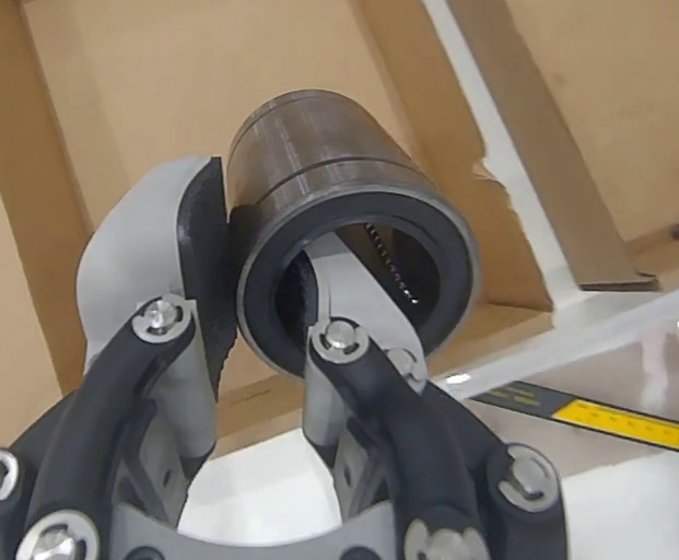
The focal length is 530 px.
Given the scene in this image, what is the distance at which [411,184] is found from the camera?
0.119 meters

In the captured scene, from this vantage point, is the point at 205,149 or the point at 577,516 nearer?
the point at 205,149

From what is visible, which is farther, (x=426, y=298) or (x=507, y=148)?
(x=507, y=148)

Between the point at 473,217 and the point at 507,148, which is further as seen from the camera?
the point at 507,148

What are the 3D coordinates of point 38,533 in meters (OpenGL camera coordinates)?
(-0.036, -0.031, -0.061)

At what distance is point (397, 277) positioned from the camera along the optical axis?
14.4cm

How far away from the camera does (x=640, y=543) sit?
0.319 metres

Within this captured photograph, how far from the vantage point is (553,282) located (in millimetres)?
314

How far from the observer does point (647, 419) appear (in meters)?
0.311

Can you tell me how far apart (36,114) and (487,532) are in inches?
11.84

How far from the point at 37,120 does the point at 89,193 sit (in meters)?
0.051

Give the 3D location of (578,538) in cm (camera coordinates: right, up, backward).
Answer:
(12.6, -13.6, -31.5)

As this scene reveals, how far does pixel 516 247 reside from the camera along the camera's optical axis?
10.03 inches

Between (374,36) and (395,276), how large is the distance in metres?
0.212

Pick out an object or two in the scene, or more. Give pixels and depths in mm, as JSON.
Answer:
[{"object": "dark metal cylinder", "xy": [351, 199], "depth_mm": 116}]

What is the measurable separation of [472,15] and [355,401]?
0.866ft

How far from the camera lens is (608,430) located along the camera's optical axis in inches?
12.14

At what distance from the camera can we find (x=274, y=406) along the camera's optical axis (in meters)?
0.255
